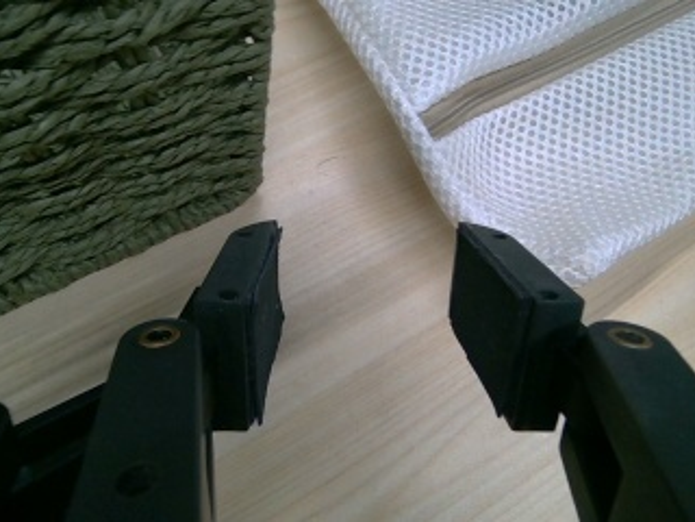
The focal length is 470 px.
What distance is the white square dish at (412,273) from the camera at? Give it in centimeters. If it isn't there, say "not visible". not visible
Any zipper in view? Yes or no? yes
